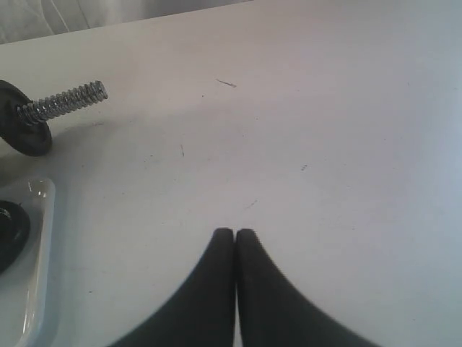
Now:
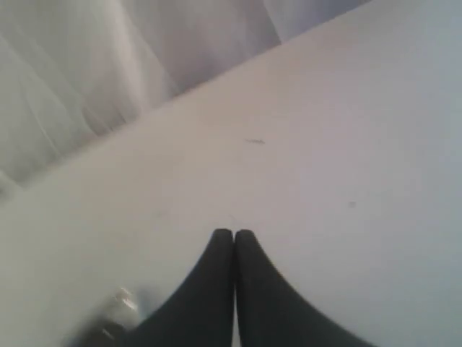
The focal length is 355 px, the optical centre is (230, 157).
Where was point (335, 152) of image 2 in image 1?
[299, 115]
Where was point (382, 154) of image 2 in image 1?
[343, 132]
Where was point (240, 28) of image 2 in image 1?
out of view
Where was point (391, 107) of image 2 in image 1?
[364, 91]
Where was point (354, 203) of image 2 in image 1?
[303, 168]
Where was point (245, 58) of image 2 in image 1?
out of view
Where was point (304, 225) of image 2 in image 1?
[248, 174]
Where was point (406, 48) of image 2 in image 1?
[395, 41]
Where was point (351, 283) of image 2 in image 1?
[277, 238]
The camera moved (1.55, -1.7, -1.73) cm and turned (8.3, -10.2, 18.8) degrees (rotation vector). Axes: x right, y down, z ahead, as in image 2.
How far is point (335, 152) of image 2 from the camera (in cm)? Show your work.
In image 1: (299, 115)
Lens distortion: small
With the camera's turn undone = (299, 115) rotated by (-8.3, 10.2, -18.8) degrees = (356, 134)
Parallax in x = 356 − 335 = 21 px
Pixels from centre = 356 − 230 = 126 px
Depth = (focal length × move right − pixels from centre × move ahead) / parallax = (355 × 1.55 − 126 × (-1.73)) / 21 = (550.25 − (-217.98)) / 21 = 768.23 / 21 = 36.6 cm
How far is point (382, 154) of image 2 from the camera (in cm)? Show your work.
In image 1: (343, 132)
Lens distortion: small
With the camera's turn undone = (343, 132) rotated by (-8.3, 10.2, -18.8) degrees = (408, 134)
Parallax in x = 408 − 382 = 26 px
Pixels from centre = 408 − 230 = 178 px
Depth = (focal length × move right − pixels from centre × move ahead) / parallax = (355 × 1.55 − 178 × (-1.73)) / 26 = (550.25 − (-307.94)) / 26 = 858.19 / 26 = 33.0 cm
